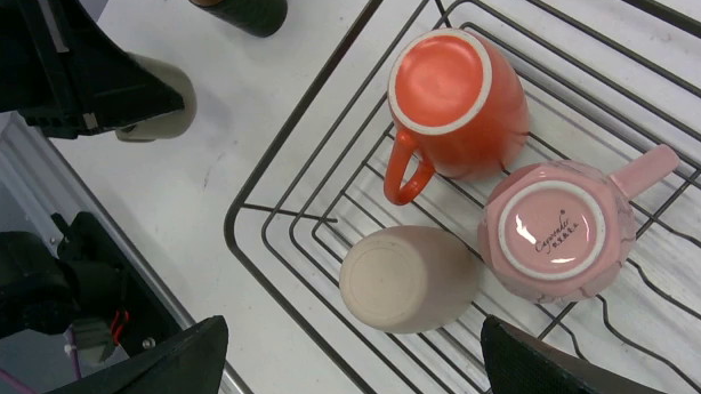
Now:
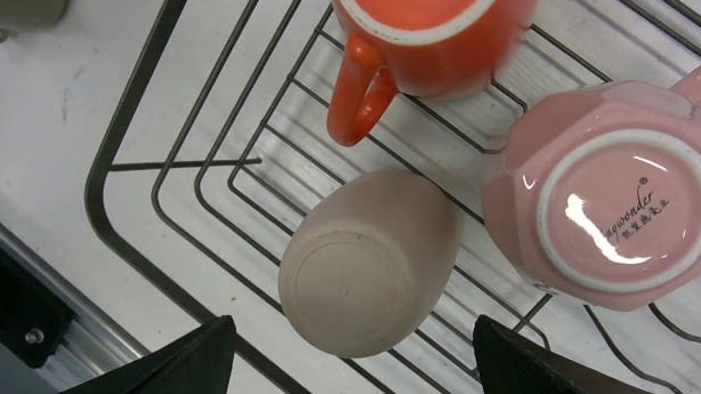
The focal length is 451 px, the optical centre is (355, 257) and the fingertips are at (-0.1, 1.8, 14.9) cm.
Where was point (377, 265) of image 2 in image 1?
[403, 263]
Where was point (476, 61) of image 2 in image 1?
[481, 150]
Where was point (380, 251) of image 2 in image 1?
[406, 255]
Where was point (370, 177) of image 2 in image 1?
[411, 226]
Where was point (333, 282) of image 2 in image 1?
[374, 273]
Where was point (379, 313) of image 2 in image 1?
[402, 295]
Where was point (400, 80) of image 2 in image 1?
[434, 163]
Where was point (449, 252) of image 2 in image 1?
[465, 285]
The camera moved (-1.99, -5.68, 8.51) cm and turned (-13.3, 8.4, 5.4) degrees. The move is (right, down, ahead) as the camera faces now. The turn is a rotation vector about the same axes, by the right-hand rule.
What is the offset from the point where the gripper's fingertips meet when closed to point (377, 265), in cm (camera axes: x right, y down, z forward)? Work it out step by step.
Same point in image 1: (403, 263)
Lens distortion: small
Without the rotation = (403, 263) rotated by (13.3, -8.4, -5.4) degrees = (332, 155)
Disparity in y = 155 − 265 = -110 px
Pixels from centre = 155 − 257 = -102 px
Depth = (focal length × move down − pixels from centre × move ahead) ÷ disparity = (451 × (-5.68) − (-102) × 8.51) ÷ (-110) = (-2561.68 − (-868.02)) ÷ (-110) = -1693.66 ÷ (-110) = 15.4 cm
Right of the camera = (x − centre x) × depth ÷ focal length = (377 − 355) × 15.4 ÷ 451 = 0.8 cm
Down from the camera = (y − centre y) × depth ÷ focal length = (265 − 257) × 15.4 ÷ 451 = 0.3 cm
From the fingertips = (right, down, depth) − fingertips = (0.8, 0.3, 15.4) − (-0.1, 1.8, 14.9) = (0.9, -1.5, 0.5) cm
Between the fingers? maybe
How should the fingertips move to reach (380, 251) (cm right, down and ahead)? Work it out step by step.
Same point in image 1: (406, 255)
Lens distortion: small
Without the rotation = (406, 255) rotated by (13.3, -8.4, -5.4) degrees = (335, 147)
Disparity in y = 147 − 251 = -104 px
Pixels from centre = 147 − 257 = -110 px
Depth = (focal length × move down − pixels from centre × move ahead) ÷ disparity = (451 × (-5.68) − (-110) × 8.51) ÷ (-104) = (-2561.68 − (-936.1)) ÷ (-104) = -1625.58 ÷ (-104) = 15.6 cm
Right of the camera = (x − centre x) × depth ÷ focal length = (380 − 355) × 15.6 ÷ 451 = 0.9 cm
Down from the camera = (y − centre y) × depth ÷ focal length = (251 − 257) × 15.6 ÷ 451 = -0.2 cm
From the fingertips = (right, down, depth) − fingertips = (0.9, -0.2, 15.6) − (-0.1, 1.8, 14.9) = (1.0, -2.0, 0.7) cm
Between the fingers? no
